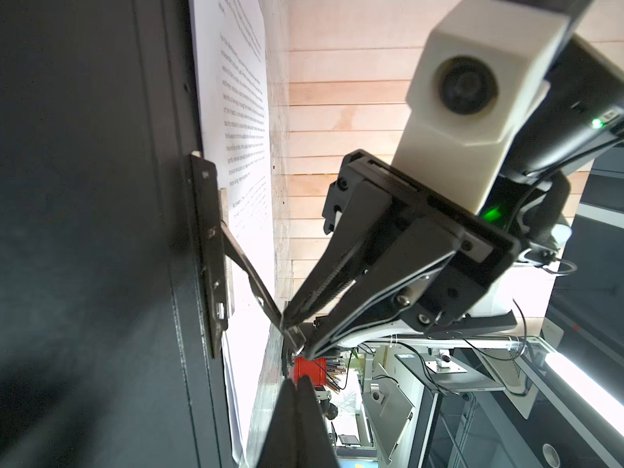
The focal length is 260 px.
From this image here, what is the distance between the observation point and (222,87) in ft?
0.467

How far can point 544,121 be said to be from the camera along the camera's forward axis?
0.507 ft

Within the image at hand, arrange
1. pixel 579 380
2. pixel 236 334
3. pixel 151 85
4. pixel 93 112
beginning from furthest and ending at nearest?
1. pixel 579 380
2. pixel 236 334
3. pixel 151 85
4. pixel 93 112

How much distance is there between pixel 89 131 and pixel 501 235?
0.165 metres

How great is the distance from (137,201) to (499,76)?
0.372 feet

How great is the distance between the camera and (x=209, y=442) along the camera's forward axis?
12.9 cm

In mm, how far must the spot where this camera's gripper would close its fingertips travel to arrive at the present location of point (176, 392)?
46

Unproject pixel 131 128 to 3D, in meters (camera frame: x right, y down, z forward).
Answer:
(-0.051, -0.028, 0.072)

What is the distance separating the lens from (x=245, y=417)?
7.70 inches

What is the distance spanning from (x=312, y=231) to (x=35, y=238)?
86.2 cm

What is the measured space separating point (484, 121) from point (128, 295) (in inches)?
4.85

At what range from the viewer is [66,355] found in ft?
0.167

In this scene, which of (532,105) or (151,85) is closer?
(151,85)

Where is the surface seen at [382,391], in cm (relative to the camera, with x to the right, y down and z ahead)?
(27.6, 59.1, 105.2)

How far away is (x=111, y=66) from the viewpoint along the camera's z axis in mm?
64

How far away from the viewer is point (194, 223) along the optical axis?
0.112 meters

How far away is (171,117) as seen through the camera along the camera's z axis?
94 millimetres

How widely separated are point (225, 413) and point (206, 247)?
102 millimetres

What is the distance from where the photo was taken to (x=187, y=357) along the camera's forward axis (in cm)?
10.6

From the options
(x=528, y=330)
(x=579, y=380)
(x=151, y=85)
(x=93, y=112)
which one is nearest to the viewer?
(x=93, y=112)

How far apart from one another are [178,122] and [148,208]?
38mm

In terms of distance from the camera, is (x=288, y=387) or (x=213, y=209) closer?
(x=288, y=387)

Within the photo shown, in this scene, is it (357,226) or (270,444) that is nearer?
(270,444)

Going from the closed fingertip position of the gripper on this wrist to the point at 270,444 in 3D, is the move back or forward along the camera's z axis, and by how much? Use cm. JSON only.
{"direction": "back", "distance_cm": 3.0}

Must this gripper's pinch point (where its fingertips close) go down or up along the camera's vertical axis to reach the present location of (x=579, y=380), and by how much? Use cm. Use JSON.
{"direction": "down", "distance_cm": 36.5}

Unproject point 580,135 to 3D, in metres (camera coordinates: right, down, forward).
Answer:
(0.141, -0.048, 0.149)

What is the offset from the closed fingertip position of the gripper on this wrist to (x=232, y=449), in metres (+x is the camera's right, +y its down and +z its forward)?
(-0.046, 0.079, 0.073)
